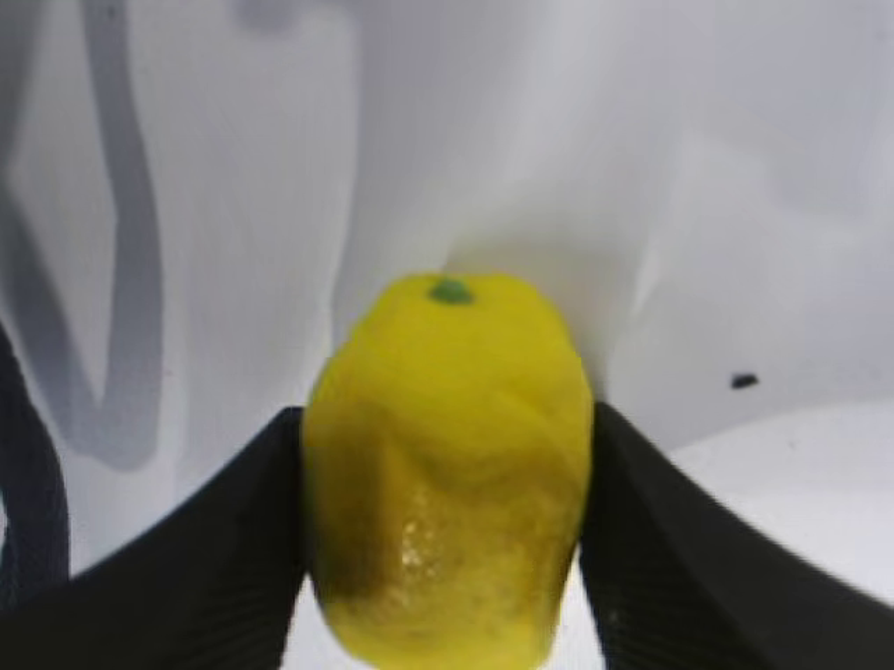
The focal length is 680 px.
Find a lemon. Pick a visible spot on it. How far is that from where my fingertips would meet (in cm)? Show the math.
Where the fingertips would meet: at (443, 453), depth ≈ 12.1 cm
Lemon: at (447, 447), depth ≈ 9.6 cm
Forward = object depth − fingertip depth = 9.6 − 12.1 = -2.5 cm
Right of the fingertips ≈ 0.1 cm
Down from the fingertips ≈ -0.6 cm
Distance = √(forward² + right² + down²) = √((-2.5)² + 0.1² + (-0.6)²) = 2.6 cm
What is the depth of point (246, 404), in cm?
15.6
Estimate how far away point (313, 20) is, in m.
0.118
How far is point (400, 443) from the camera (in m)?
0.096
